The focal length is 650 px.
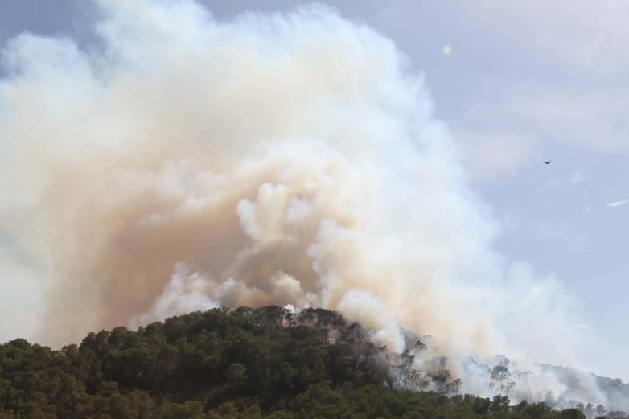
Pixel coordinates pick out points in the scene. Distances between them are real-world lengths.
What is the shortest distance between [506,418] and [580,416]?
6.94m

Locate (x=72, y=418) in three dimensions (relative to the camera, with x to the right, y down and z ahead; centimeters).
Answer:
(-2766, 2397, 7359)

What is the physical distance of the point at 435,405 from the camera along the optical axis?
7597cm

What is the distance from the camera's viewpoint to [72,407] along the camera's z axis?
246ft

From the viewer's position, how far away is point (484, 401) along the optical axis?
3049 inches

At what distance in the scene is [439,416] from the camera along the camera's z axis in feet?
214

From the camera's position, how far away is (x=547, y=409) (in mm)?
66411

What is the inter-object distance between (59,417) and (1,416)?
7337 mm

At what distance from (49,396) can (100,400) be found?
651cm

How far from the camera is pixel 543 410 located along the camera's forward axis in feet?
216

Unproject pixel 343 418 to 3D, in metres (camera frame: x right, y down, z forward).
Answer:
(3.02, 22.06, 67.35)

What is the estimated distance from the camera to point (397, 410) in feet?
241

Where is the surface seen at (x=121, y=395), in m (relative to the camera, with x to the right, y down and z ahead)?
(-23.34, 22.55, 77.96)

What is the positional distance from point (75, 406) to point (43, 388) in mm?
6489

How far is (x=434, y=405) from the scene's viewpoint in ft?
249

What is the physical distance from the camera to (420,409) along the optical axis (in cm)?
6919

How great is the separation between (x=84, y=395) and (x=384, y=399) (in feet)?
119
